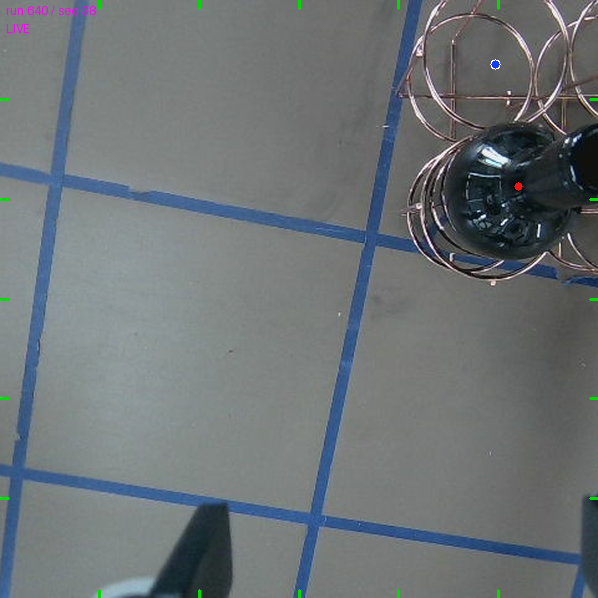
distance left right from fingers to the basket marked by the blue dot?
3.6 inches to the right.
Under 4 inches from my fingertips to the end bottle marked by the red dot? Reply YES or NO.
NO.
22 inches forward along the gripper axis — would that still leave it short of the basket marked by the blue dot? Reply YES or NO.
NO.
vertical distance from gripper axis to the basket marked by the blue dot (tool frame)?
8.3 inches up.
